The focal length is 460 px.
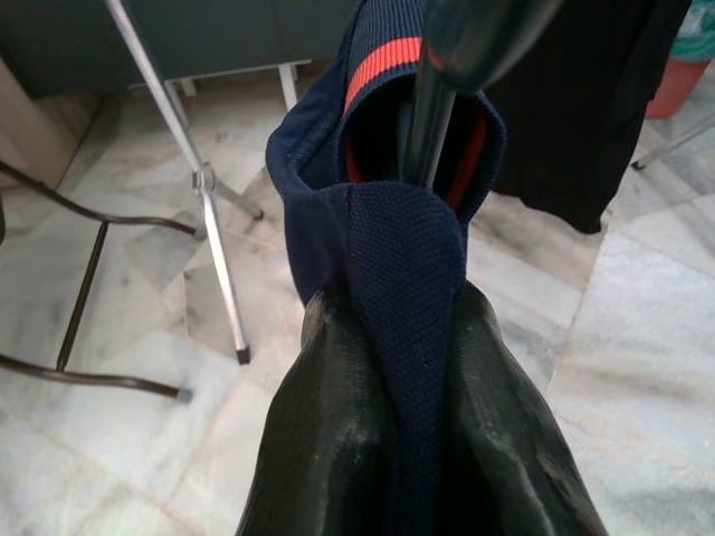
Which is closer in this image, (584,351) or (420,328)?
(420,328)

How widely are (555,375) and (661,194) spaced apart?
0.600 m

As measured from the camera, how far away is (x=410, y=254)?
64 mm

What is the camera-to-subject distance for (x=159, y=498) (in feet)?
2.412

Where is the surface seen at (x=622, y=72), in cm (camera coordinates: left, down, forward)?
(-36.6, -27.4, 62.5)

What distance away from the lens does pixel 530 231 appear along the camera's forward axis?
3.436ft

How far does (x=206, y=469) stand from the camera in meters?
0.761

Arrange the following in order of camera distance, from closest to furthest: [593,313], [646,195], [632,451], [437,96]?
[437,96]
[632,451]
[593,313]
[646,195]

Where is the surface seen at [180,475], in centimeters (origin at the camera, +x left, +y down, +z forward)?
(30.5, 35.0, 75.6)

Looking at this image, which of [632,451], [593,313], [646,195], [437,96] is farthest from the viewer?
[646,195]

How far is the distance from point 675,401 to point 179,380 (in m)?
0.907

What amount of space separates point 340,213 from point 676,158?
1415 millimetres

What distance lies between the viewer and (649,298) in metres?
0.913

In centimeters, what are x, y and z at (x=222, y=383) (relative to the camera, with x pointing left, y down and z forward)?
(26.3, 22.1, 85.6)

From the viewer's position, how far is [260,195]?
3.980ft

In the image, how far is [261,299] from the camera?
98.8 cm

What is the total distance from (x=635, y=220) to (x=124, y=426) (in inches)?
45.96

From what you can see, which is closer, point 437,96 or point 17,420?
point 437,96

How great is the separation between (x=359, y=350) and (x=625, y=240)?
1.124m

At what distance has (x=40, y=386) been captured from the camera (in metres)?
0.872

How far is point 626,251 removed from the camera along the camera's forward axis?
3.249 ft

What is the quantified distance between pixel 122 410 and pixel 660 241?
1.175m

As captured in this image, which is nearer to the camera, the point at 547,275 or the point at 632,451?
the point at 632,451
